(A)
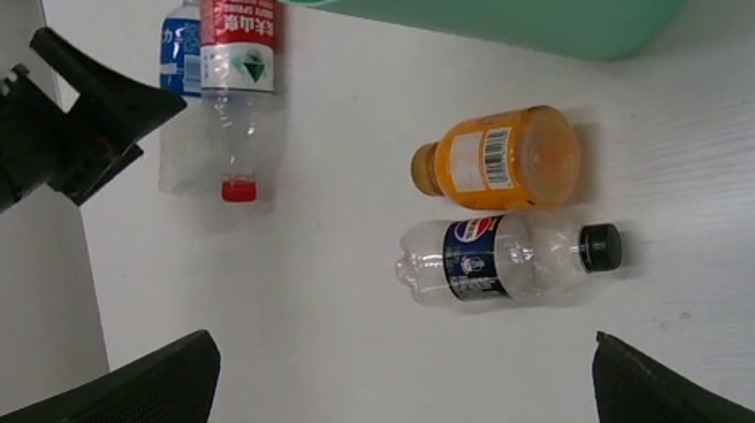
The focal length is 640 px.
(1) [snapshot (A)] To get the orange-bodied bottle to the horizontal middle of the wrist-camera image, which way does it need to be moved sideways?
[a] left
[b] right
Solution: a
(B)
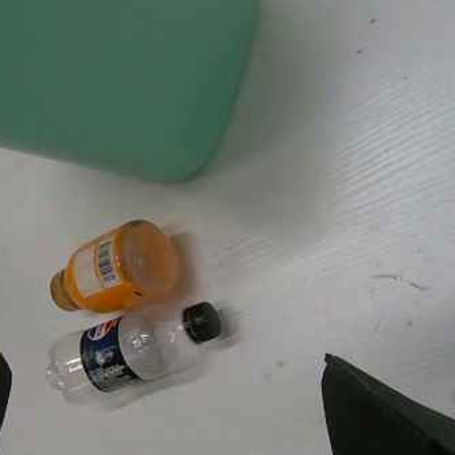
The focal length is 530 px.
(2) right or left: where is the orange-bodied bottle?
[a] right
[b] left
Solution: b
